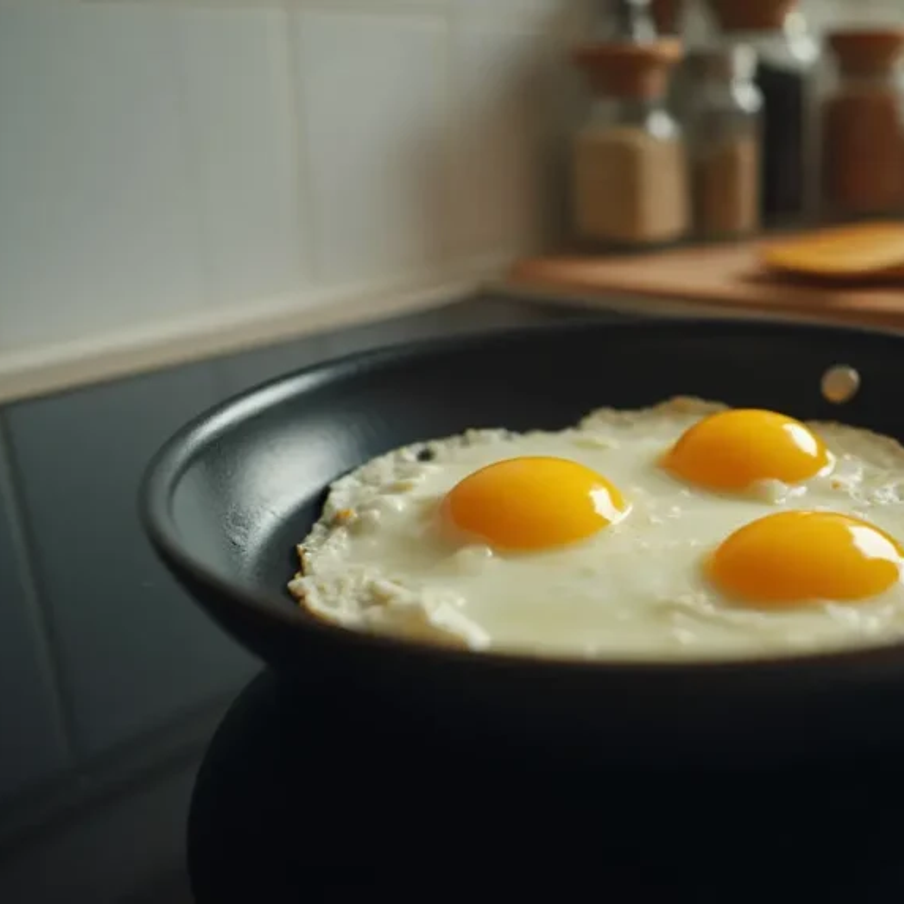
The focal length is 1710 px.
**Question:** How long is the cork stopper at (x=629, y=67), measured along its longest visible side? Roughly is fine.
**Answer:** about 48 mm

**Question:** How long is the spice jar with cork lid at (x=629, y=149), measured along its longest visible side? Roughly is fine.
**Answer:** about 98 mm

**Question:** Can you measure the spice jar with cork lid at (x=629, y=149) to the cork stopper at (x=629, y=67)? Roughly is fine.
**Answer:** about 40 mm

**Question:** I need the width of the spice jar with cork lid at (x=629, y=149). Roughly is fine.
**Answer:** about 53 mm

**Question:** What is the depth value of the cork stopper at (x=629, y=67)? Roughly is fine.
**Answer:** about 786 mm

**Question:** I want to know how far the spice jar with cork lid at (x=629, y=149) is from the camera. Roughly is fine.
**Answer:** about 807 mm

